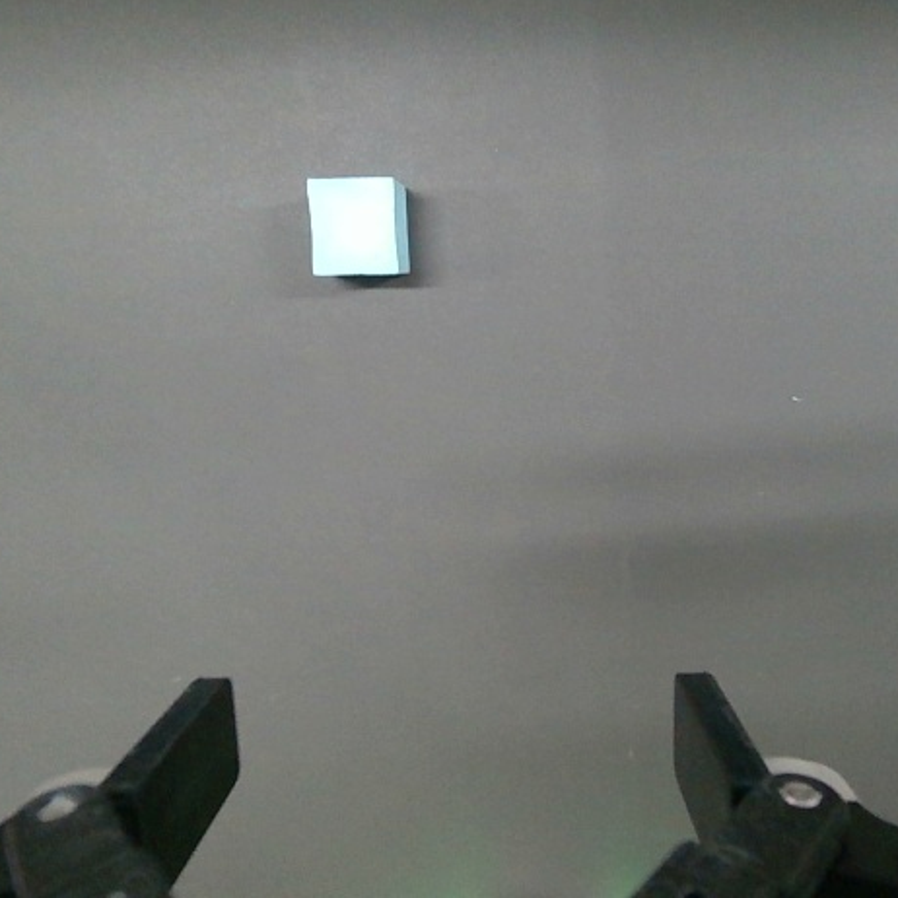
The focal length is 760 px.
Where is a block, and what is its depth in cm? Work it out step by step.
Pixel: (358, 212)
Edge pixels: (356, 178), (360, 275)
Size in the image = √((360 - 356)² + (275 - 178)²) = 97 px
Physical size ≈ 6.2 cm
Distance = focal length × physical size / size in the image = 760 × 6.2 / 97 = 48.6 cm
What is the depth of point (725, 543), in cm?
60.0
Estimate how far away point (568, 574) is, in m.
0.606
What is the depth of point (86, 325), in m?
0.566
